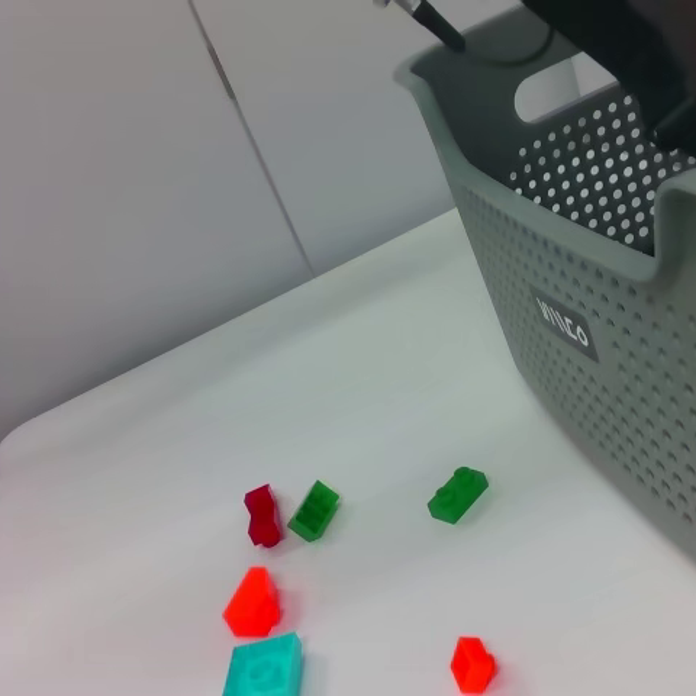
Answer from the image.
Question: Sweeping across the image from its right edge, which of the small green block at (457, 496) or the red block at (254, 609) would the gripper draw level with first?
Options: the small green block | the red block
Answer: the small green block

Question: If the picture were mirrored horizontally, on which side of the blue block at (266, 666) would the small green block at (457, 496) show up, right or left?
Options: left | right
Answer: left

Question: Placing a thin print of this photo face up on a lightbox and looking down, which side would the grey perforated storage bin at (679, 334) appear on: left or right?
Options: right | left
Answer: right

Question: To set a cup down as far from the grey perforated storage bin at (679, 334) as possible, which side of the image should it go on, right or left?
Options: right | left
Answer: left

